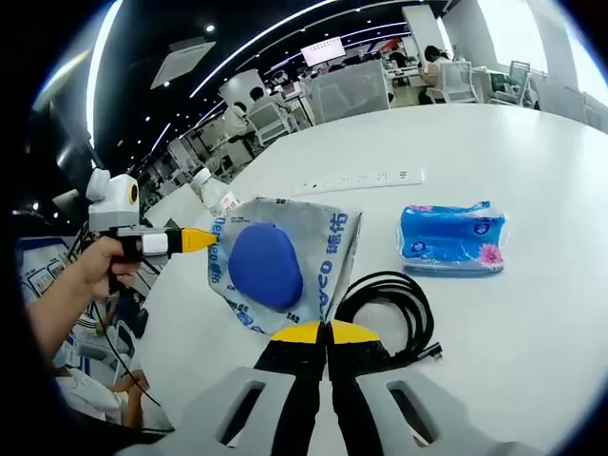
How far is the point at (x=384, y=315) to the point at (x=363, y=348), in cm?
Estimated: 14.8 centimeters.
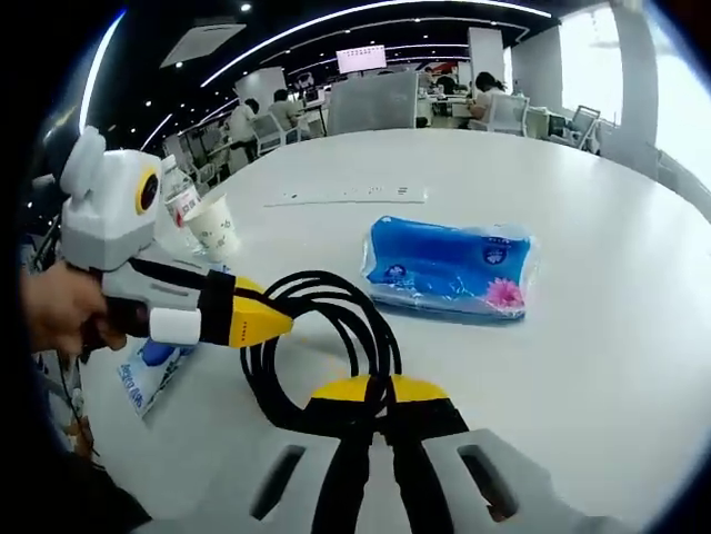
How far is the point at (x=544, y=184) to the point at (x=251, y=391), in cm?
Estimated: 57.0 centimeters.
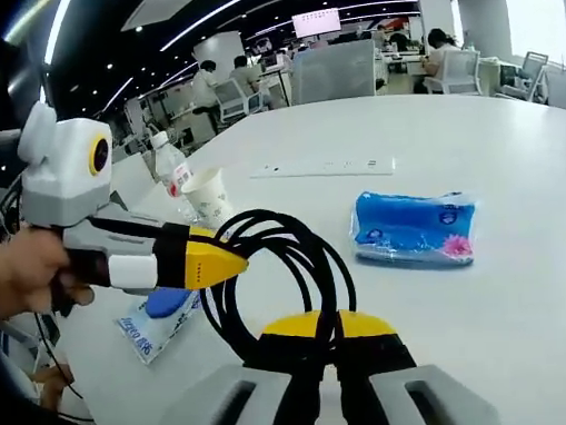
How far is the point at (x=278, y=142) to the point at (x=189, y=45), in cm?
Estimated: 553.7 centimeters.
